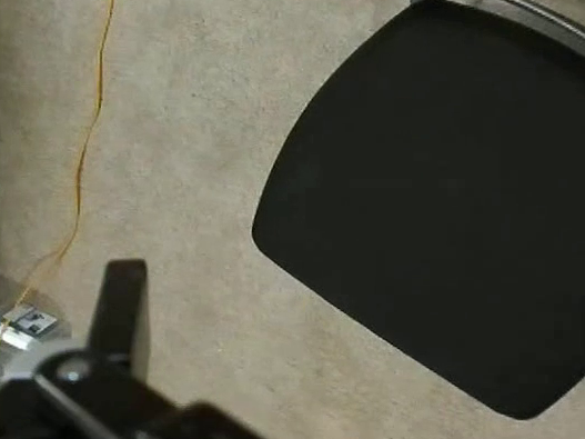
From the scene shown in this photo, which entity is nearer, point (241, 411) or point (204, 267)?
point (204, 267)

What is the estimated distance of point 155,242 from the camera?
1904 millimetres

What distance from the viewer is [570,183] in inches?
35.96

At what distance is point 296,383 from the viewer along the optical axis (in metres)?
1.89

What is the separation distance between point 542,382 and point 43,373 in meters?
1.00

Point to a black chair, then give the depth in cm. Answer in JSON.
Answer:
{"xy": [461, 182], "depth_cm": 96.2}

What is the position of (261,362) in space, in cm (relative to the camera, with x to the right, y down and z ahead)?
(-7.5, 33.6, 191.1)

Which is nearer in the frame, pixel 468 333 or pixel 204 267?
pixel 468 333

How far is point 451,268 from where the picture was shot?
3.333 feet

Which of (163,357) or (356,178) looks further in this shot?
(163,357)

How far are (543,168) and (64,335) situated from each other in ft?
5.12

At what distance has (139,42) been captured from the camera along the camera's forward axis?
66.11 inches

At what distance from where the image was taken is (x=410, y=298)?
106.3 centimetres

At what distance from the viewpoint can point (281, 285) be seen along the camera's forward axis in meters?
1.78

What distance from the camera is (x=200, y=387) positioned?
2.05 meters

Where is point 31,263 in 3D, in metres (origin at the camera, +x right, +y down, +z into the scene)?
(-0.707, 0.121, 2.154)

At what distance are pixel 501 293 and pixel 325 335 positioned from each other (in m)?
0.82

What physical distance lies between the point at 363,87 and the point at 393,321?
1.042ft
